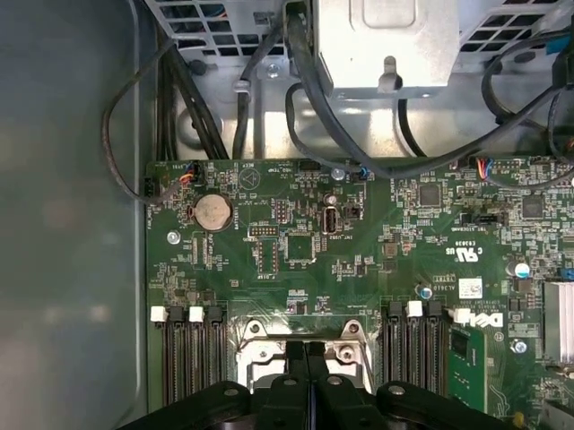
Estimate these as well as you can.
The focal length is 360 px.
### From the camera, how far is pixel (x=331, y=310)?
Its depth is about 7.9 in.

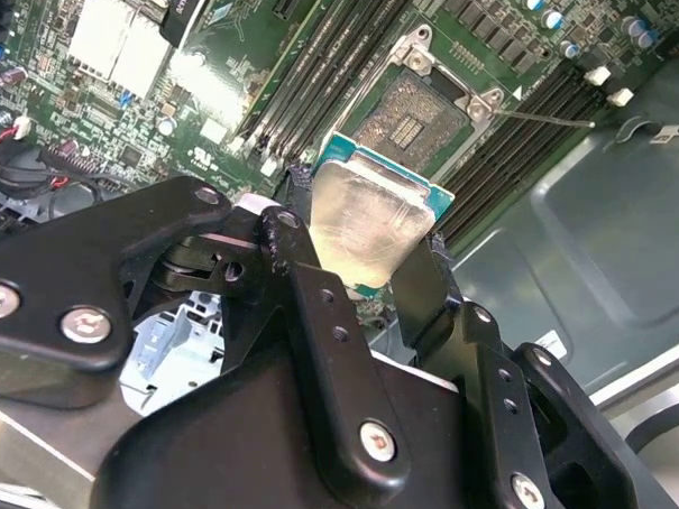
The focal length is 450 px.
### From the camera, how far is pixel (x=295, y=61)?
Its depth is about 9.5 in.

